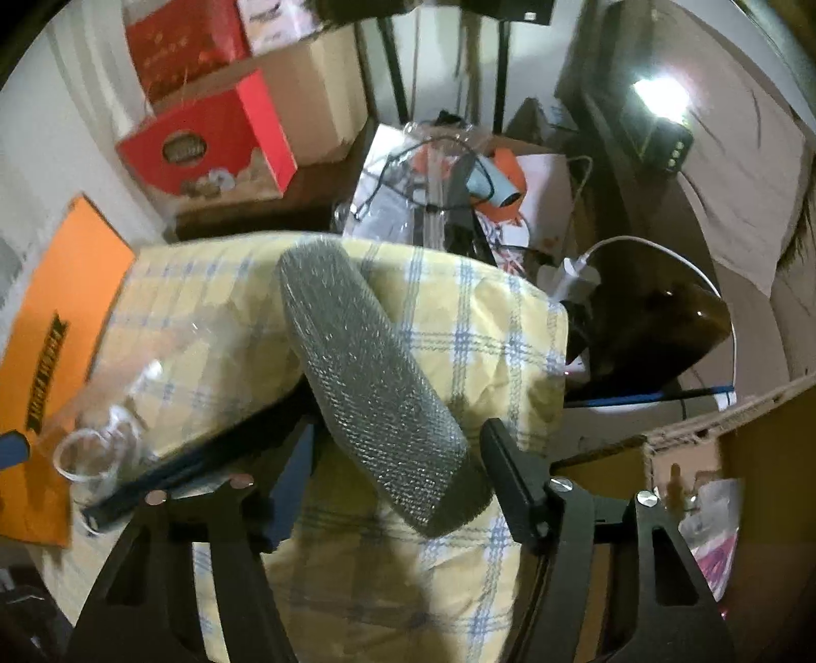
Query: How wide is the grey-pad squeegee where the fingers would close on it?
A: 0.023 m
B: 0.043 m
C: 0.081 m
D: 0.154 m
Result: B
